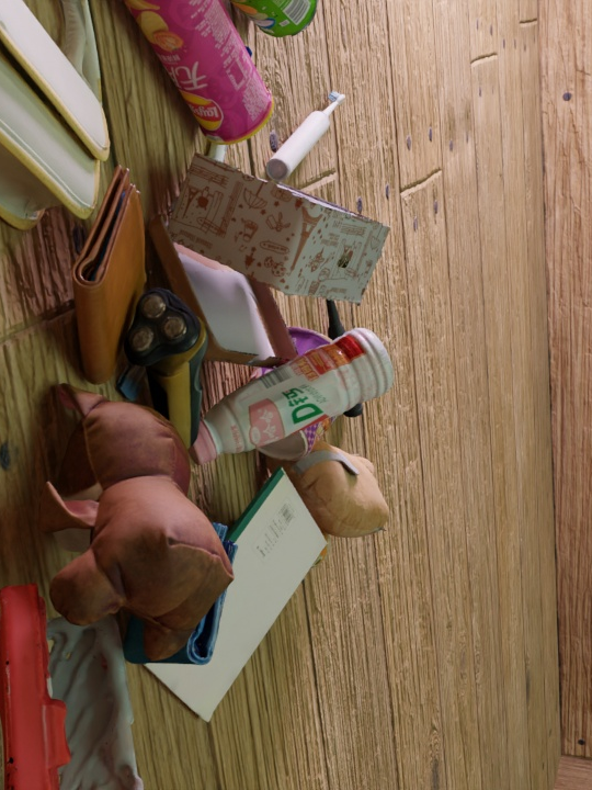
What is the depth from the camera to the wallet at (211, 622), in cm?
78.3
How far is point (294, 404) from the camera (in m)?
0.877
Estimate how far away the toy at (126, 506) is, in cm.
69.4
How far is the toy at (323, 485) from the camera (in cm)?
111.1
